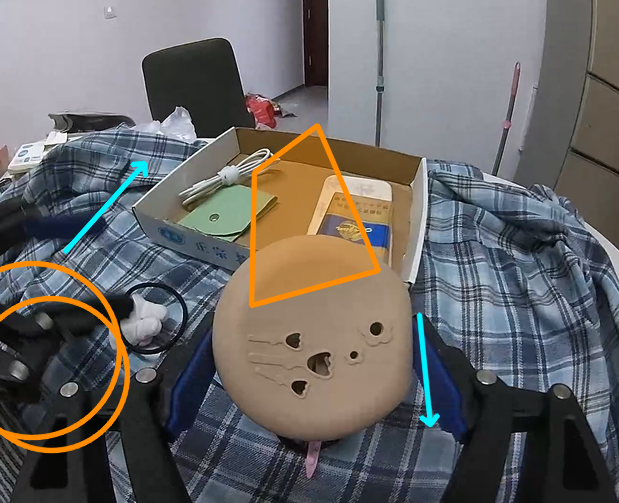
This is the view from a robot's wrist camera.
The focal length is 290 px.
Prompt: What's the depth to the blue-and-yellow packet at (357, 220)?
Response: Approximately 225 millimetres

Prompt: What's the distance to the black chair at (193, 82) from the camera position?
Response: Approximately 851 millimetres

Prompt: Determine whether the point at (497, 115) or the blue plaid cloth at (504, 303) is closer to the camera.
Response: The blue plaid cloth at (504, 303)

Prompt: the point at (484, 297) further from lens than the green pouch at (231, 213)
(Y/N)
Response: N

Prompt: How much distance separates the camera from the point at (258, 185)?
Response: Approximately 315 millimetres

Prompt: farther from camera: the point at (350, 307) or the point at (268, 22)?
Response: The point at (268, 22)

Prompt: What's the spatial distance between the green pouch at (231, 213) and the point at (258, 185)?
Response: Approximately 61 millimetres

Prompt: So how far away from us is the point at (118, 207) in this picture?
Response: Approximately 296 millimetres

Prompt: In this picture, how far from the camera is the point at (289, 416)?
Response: Approximately 88 millimetres

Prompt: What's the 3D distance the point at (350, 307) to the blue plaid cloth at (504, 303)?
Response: Approximately 171 millimetres

